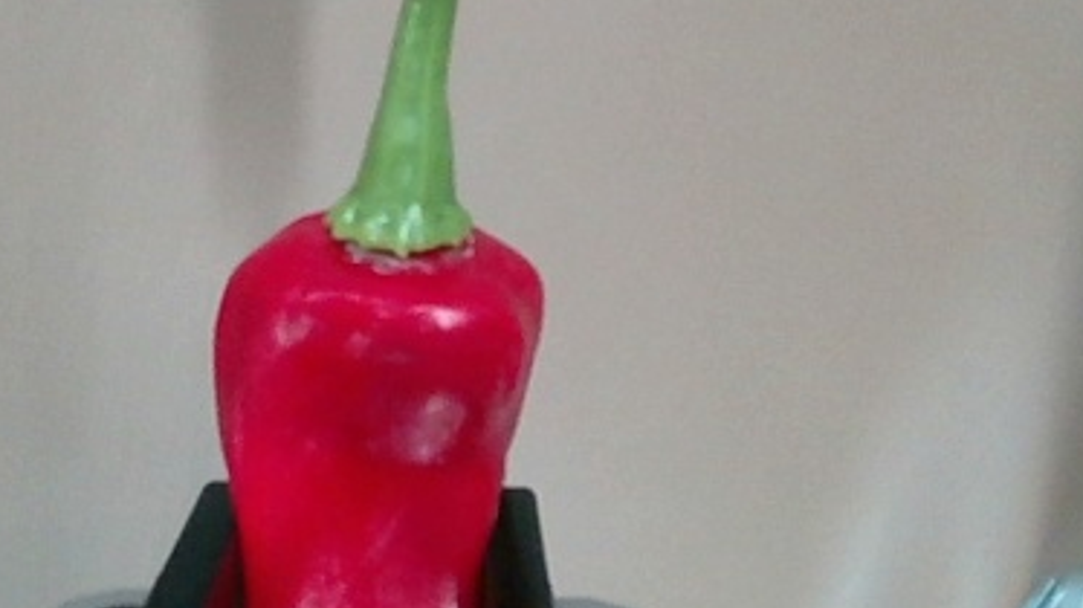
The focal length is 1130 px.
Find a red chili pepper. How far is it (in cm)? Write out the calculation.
Position in the image: (369, 537)
Edge pixels: (215, 356), (534, 356)
Apparent size = 534 - 215 = 319 px
True size: about 4.0 cm
Depth = focal length * true size / apparent size = 1130 * 4.0 / 319 = 14.2 cm
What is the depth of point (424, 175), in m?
0.143
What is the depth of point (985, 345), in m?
0.411
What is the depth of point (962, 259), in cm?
40.4
